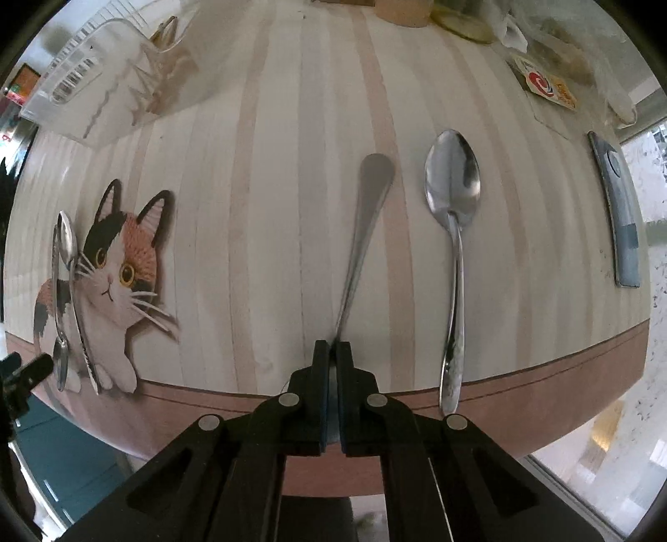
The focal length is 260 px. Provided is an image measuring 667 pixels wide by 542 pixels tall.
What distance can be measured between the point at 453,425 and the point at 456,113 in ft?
0.526

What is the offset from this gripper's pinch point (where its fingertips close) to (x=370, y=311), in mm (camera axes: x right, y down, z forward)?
(14, -24, -16)

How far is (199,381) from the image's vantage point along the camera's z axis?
114 mm

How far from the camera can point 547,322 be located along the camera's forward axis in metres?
0.112

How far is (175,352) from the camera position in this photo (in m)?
0.116

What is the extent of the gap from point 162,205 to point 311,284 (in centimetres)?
10.0

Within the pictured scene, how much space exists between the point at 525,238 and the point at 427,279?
6.9 cm

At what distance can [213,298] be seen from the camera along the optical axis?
0.116 meters

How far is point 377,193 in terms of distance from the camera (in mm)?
116

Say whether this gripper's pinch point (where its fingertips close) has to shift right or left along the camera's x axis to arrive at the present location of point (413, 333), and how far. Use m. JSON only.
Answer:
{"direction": "right", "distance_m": 0.034}

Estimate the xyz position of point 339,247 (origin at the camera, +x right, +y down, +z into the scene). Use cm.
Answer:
(0.1, -1.6, 11.5)

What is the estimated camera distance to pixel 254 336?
115 millimetres

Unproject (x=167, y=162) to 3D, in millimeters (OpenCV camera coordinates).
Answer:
(-106, -75, 122)

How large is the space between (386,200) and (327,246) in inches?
1.41

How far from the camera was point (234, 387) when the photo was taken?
0.114m

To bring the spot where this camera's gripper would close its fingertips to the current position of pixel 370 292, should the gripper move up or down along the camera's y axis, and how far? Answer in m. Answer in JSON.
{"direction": "up", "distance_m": 0.032}

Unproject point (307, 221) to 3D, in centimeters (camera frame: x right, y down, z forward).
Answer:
(-1.4, -2.8, 11.7)

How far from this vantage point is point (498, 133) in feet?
0.384

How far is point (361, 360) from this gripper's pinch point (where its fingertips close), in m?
0.020

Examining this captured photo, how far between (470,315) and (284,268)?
9.2 cm

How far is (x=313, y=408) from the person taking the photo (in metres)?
0.074

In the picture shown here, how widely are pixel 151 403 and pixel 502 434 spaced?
0.705ft
